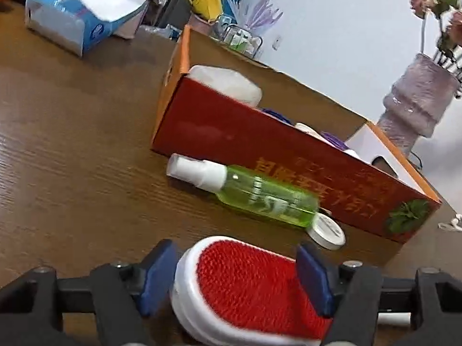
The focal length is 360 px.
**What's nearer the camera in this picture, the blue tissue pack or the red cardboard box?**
The red cardboard box.

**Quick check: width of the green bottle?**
3.1 centimeters.

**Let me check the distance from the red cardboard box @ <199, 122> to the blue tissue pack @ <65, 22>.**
21.7 centimeters.

